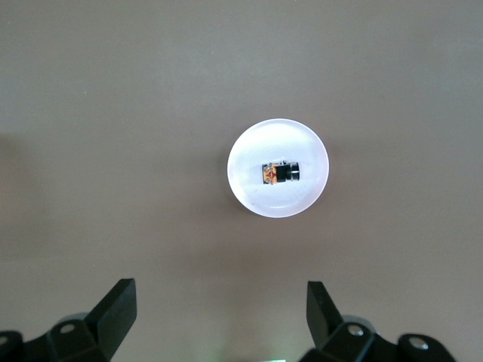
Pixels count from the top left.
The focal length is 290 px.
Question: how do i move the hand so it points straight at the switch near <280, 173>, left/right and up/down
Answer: 0.080 m to the right and 0.033 m up.

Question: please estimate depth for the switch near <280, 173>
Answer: The switch near <280, 173> sits about 0.524 m away.

